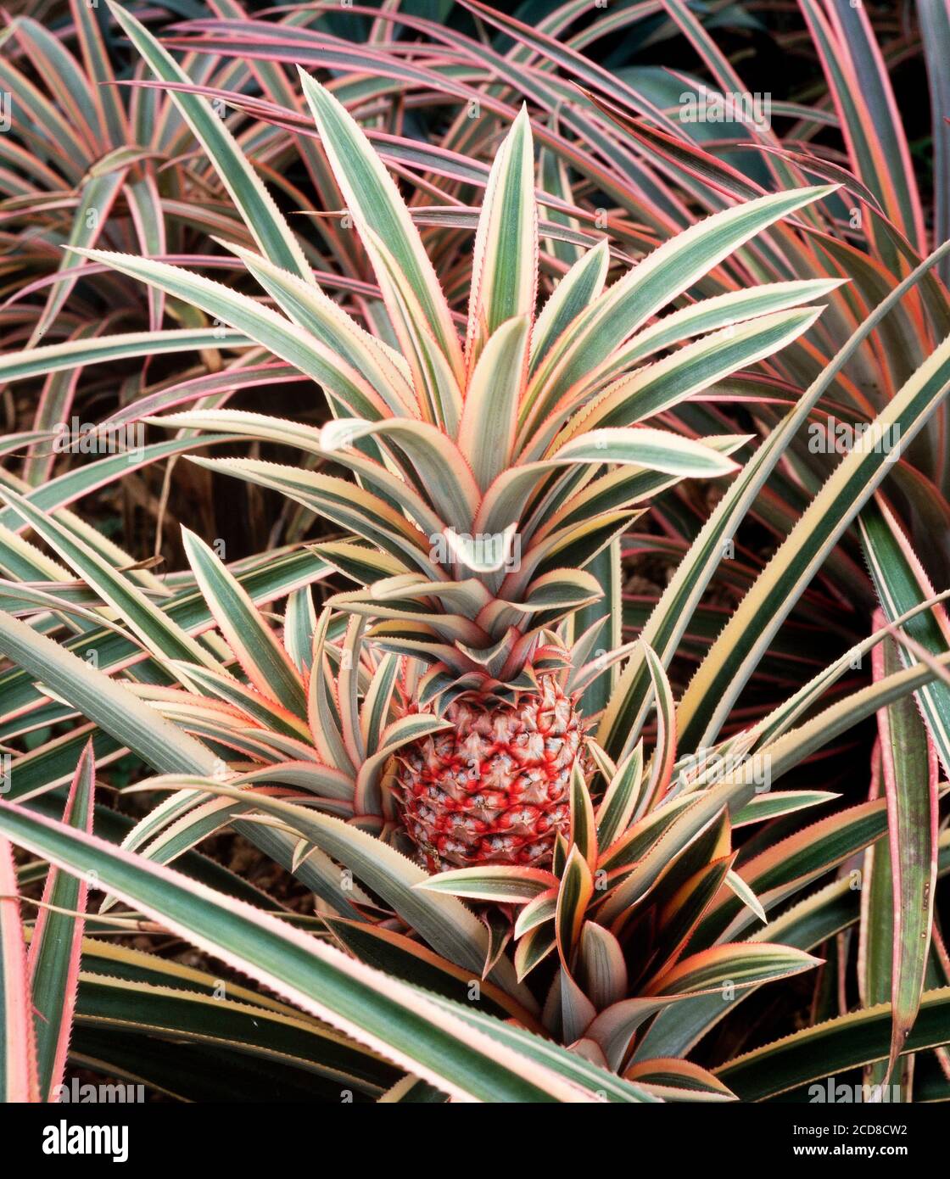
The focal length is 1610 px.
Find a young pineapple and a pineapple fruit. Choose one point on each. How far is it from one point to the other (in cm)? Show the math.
Young pineapple: pixel (488, 462), depth ≈ 78.5 cm
Pineapple fruit: pixel (494, 779), depth ≈ 83.7 cm
Difference in the image plane ≈ 16.1 cm
Depth difference = 83.7 - 78.5 = 5.2 cm
Straight-line distance = √(difference in the image plane² + depth difference²) = √(16.1² + 5.2²) = 16.9 cm
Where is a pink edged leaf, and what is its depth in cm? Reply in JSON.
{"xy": [908, 844], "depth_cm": 91.5}
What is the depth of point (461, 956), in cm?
87.4
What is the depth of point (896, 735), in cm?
96.9
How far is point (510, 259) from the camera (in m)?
0.813
